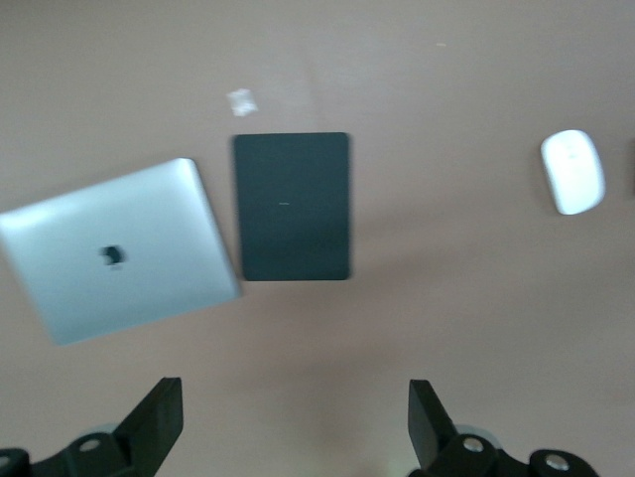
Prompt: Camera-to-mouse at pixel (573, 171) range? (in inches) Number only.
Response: 19.5

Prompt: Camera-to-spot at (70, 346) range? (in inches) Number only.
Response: 23.5

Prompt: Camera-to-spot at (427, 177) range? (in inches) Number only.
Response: 20.6

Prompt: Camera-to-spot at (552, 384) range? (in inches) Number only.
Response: 23.3

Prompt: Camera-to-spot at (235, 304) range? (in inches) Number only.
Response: 22.6

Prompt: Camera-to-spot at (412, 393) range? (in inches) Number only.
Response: 5.6

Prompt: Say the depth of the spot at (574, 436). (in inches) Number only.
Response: 24.2

